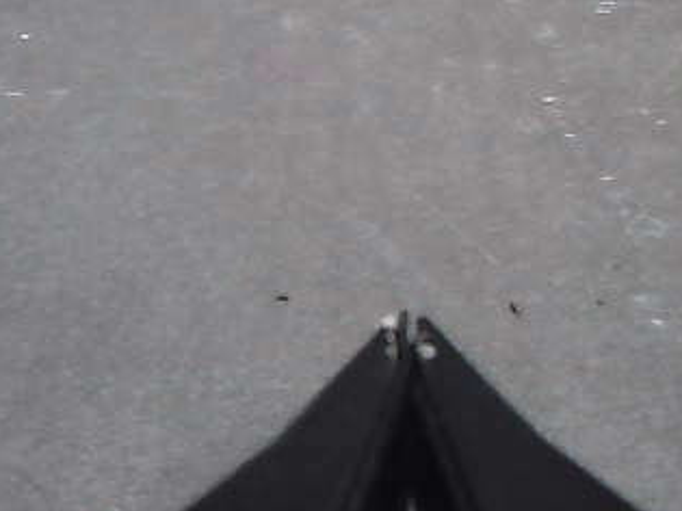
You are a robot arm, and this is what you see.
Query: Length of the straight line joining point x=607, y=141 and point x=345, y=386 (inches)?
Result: About 11.8 inches.
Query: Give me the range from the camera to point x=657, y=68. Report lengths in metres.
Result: About 0.434 metres.
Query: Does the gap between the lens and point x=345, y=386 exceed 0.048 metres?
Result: Yes.
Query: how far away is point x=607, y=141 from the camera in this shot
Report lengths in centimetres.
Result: About 38.6 centimetres.
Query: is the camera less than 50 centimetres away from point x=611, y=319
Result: Yes.
